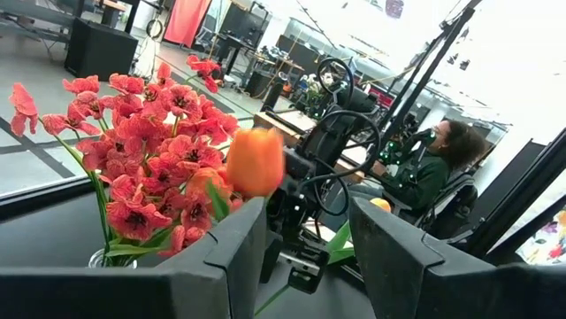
> If this image were split down the middle into two tiles, which tile would lack the blossom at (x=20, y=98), left or right?
A. left
B. right
B. right
> Taking horizontal pixel position as a number rising toward the right, does the blossom score lower than the long leaf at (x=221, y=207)?
A. yes
B. no
A. yes
> If I widen the canvas only on the side where the long leaf lies relative to the gripper, do I extend the left or right edge?
A. right
B. left
B. left
